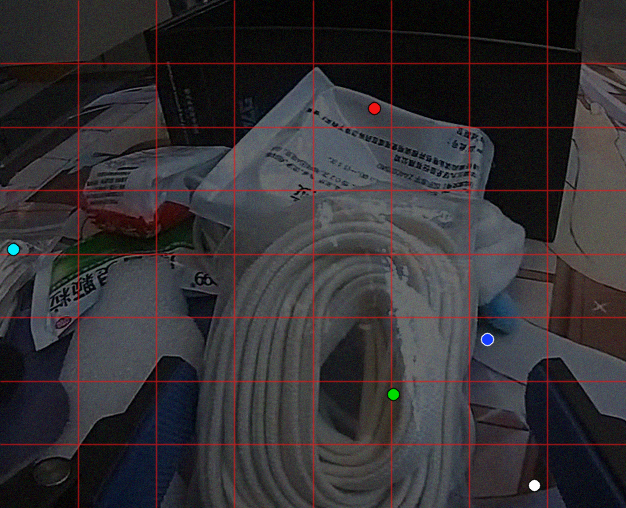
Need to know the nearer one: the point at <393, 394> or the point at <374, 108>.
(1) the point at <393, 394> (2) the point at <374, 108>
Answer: (1)
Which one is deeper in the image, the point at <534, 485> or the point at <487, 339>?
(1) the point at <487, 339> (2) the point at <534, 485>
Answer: (1)
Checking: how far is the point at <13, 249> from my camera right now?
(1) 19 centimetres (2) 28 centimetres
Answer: (1)
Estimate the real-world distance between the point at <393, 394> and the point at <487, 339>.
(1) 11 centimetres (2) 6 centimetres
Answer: (2)
